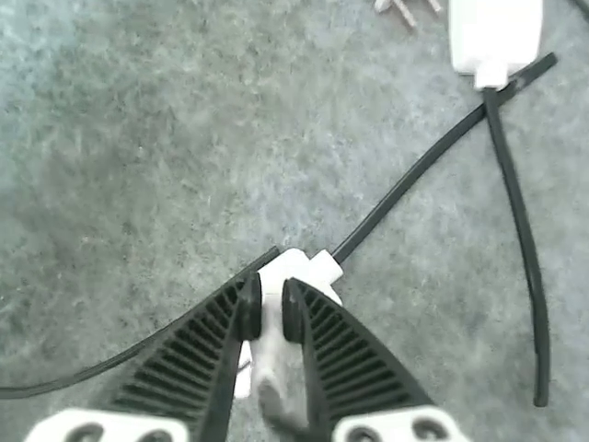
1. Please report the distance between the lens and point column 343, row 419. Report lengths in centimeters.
Approx. 7.9 cm
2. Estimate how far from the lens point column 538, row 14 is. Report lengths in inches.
Approx. 6.1 in
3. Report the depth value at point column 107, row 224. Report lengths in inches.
Approx. 6.1 in
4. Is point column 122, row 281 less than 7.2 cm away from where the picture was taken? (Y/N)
N
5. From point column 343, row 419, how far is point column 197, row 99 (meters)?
Approx. 0.128 m
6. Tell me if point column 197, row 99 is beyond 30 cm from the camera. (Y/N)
N
